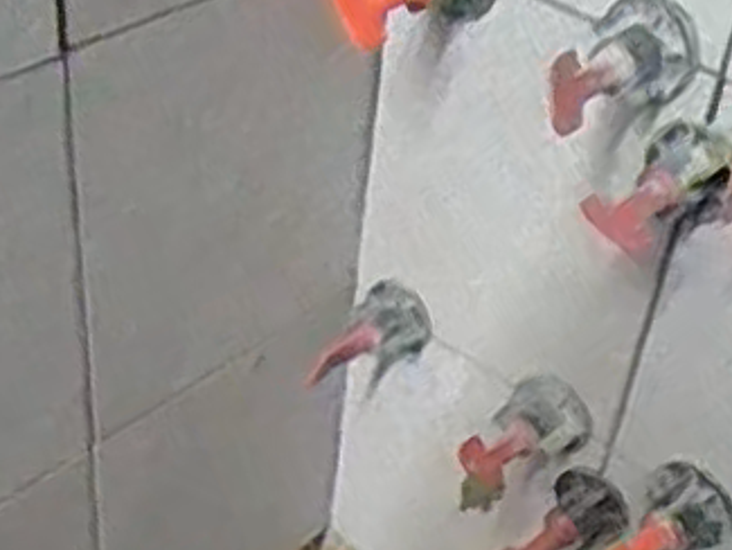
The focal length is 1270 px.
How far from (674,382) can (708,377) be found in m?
0.013

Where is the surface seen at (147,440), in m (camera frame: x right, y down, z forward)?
(-0.080, 0.061, 0.461)

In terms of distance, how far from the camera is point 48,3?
32.8 cm

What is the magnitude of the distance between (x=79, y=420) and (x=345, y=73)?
0.487ft

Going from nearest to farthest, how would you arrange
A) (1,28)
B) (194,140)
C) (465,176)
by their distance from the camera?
1. (1,28)
2. (194,140)
3. (465,176)

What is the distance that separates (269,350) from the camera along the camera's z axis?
1.615 ft

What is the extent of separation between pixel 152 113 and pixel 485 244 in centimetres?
14.0

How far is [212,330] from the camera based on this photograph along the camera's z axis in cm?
46.2

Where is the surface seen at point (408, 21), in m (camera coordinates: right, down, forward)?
(0.014, -0.084, 0.431)

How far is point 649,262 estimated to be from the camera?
0.411 m

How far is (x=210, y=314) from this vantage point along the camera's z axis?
1.494 ft

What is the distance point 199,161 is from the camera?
41.5 cm

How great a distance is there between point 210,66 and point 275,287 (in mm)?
102

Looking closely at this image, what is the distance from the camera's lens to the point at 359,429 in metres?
0.564

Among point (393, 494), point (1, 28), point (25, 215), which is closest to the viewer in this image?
point (1, 28)

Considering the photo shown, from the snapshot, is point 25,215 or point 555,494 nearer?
point 25,215

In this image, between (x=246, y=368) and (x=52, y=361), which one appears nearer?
(x=52, y=361)

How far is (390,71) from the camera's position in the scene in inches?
17.84

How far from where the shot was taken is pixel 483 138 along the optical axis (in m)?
0.444

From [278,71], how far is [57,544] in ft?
0.605

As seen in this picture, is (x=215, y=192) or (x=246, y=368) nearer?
(x=215, y=192)

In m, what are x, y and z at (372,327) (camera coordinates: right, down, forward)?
(0.003, 0.021, 0.494)
